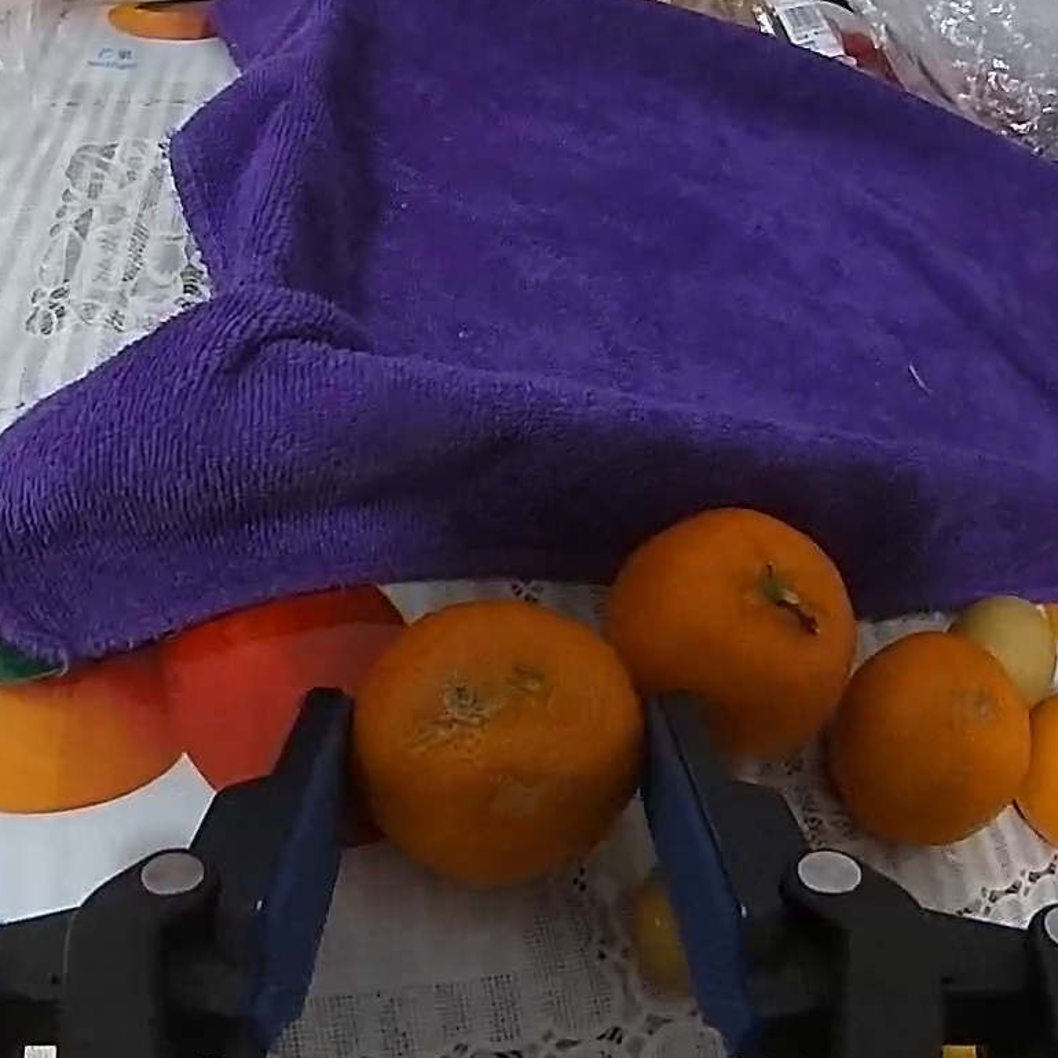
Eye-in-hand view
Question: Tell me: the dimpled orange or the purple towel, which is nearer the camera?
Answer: The dimpled orange.

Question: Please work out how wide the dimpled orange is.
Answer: Roughly 3.7 centimeters.

